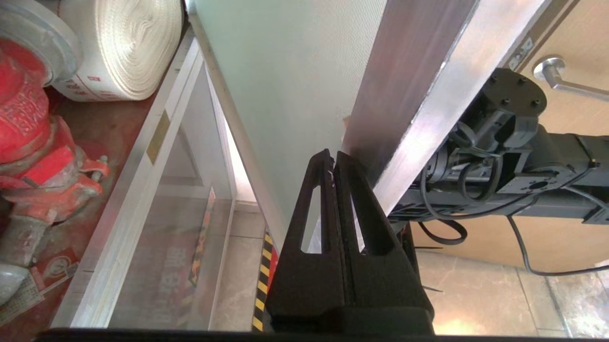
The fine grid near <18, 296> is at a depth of 12.5in.
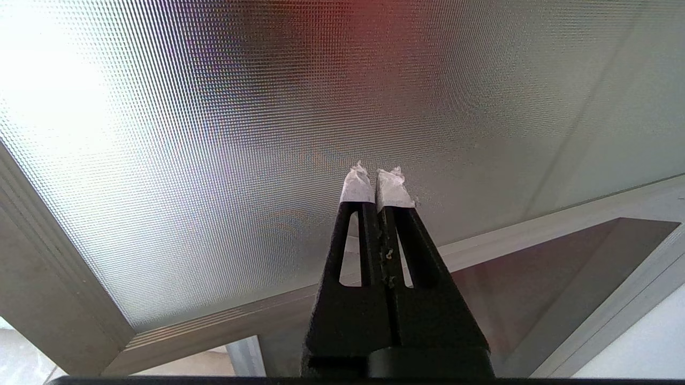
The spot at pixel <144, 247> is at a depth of 15.3in.
